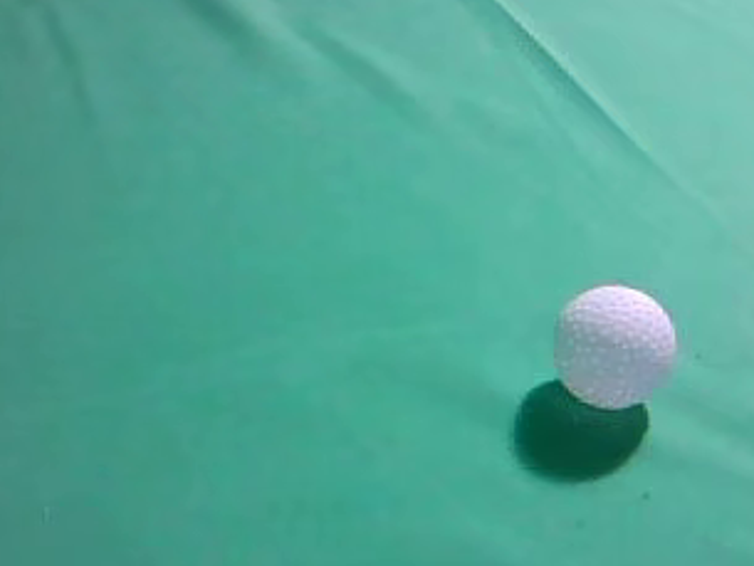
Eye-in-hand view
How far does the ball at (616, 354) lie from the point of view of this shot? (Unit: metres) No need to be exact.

0.38 metres.

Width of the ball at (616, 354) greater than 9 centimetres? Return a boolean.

False

